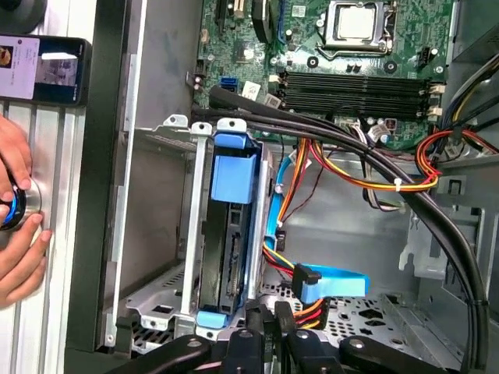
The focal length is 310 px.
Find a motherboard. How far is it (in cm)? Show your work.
Location: (344, 58)
Edges: (196, 75), (445, 75)
Apparent size = 445 - 196 = 249 px
Actual size ≈ 24.3 cm
Depth = focal length × actual size / apparent size = 310 × 24.3 / 249 = 30.3 cm
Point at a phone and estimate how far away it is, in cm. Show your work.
Location: (44, 69)
Edges: (42, 104), (46, 36)
Apparent size = √((46 - 42)² + (104 - 36)²) = 68 px
Actual size ≈ 8.0 cm
Depth = focal length × actual size / apparent size = 310 × 8.0 / 68 = 36.5 cm
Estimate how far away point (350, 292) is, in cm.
14.3
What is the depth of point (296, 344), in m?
0.104
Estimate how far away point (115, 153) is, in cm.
17.5
